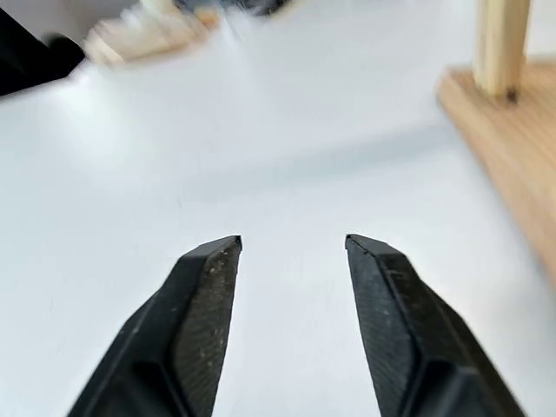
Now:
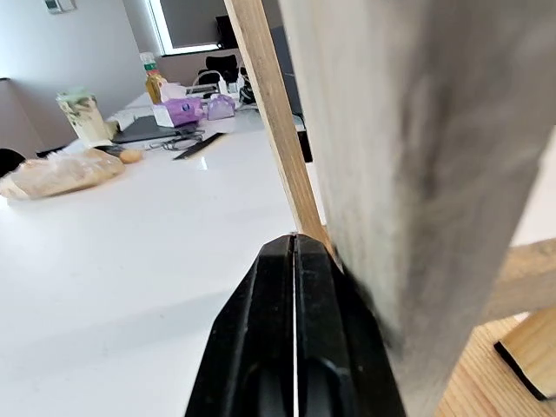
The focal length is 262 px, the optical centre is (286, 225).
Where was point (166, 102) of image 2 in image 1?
out of view
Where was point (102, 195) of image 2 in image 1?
[196, 55]
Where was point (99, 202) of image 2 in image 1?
[196, 61]
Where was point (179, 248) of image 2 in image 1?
[314, 95]
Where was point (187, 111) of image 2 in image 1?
out of view
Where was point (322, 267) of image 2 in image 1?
on the gripper
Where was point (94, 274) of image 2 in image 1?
[232, 119]
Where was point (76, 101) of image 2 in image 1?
out of view
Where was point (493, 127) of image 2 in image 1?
out of view
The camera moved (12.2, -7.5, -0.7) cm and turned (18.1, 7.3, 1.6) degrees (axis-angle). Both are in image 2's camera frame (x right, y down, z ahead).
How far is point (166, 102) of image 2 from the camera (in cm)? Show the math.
Same point in image 1: out of view, so can't triangulate
Depth by eye ≈ 77.3 cm
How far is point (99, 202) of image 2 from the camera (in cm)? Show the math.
Same point in image 1: (196, 61)
Lens distortion: small
Corrected for the turn = (196, 61) rotated by (-18.1, -7.3, -1.6) degrees = (168, 158)
Disparity in x = 168 - 99 = 69 px
Pixels from centre = 168 - 286 = -118 px
Depth = (focal length · move right - pixels from centre · move ahead) / disparity = (262 · 12.2 - (-118) · (-0.7)) / 69 = (3196.4 - 82.6) / 69 = 3113.8 / 69 = 45.1 cm
